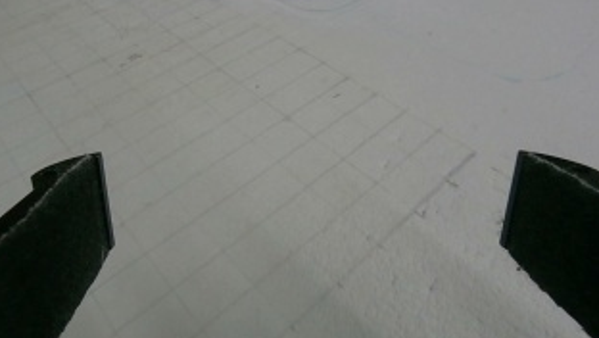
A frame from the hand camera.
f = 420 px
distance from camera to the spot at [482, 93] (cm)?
22.8

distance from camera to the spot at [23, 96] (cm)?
21.9

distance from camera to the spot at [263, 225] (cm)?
16.9

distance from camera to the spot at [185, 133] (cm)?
20.2

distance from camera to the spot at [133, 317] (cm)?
14.3

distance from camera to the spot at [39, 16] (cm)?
27.6

